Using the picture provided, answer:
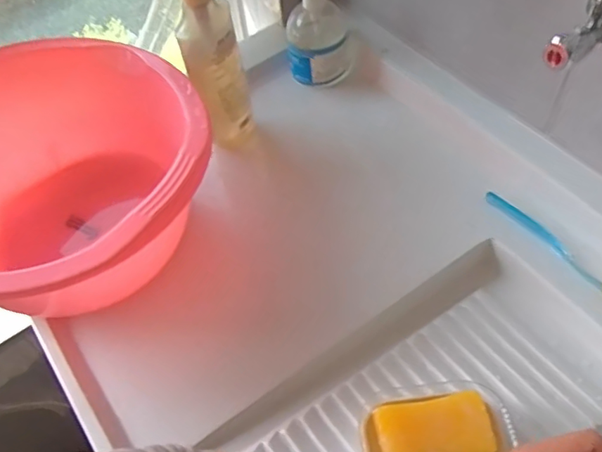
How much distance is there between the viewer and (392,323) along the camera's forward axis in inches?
23.45

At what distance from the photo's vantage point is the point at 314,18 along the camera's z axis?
30.72 inches

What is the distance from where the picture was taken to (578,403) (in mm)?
540

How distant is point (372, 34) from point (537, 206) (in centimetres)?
35.7

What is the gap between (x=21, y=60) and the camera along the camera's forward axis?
65.3 centimetres

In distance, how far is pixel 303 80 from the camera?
2.719 feet

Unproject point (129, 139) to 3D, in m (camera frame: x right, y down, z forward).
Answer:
(-0.269, -0.132, 0.832)

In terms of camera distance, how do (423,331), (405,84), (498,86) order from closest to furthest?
1. (423,331)
2. (498,86)
3. (405,84)

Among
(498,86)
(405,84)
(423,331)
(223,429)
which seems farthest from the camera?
(405,84)

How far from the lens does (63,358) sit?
0.575 meters

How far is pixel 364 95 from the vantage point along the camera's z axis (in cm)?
81.6

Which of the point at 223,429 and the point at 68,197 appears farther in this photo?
the point at 68,197

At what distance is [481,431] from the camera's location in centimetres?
47.9

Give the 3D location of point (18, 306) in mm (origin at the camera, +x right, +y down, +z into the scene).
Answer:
(-310, 89, 559)

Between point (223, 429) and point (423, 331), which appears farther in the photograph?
point (423, 331)

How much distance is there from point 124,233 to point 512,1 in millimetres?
525

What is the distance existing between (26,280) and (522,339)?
51.6cm

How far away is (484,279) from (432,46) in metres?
0.340

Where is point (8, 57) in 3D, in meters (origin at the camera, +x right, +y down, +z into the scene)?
(-0.352, -0.199, 0.646)

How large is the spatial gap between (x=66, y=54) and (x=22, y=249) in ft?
0.881

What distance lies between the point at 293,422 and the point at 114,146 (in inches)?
20.66

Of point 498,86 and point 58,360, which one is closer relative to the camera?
point 58,360

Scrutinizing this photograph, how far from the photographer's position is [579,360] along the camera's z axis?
0.572 meters
